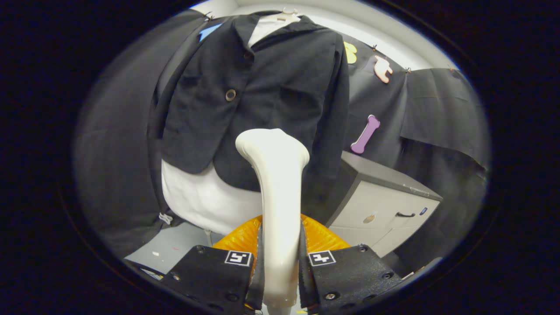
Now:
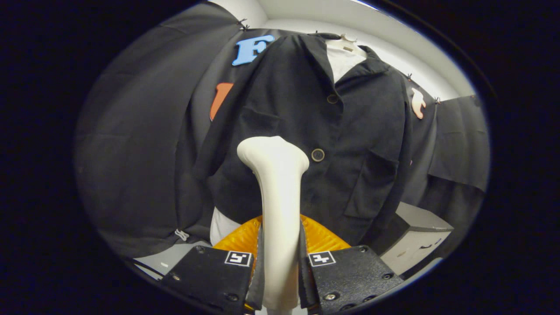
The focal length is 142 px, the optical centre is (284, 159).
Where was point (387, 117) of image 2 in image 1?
[307, 61]
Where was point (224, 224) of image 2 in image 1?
[169, 170]
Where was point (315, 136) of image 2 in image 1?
[228, 84]
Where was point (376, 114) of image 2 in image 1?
[291, 59]
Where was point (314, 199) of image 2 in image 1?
[230, 134]
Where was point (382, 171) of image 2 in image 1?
[302, 105]
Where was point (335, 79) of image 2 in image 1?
[253, 41]
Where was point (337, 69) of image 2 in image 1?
[259, 34]
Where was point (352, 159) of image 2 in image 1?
[263, 96]
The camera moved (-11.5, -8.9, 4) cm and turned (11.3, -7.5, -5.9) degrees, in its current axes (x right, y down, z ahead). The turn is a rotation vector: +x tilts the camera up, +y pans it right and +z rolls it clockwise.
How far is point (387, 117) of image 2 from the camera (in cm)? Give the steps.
In image 1: (307, 61)
Lens distortion: too large to triangulate
Depth ≈ 22.7 cm
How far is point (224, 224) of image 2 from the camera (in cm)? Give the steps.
In image 1: (169, 170)
Lens distortion: too large to triangulate
Depth ≈ 22.2 cm
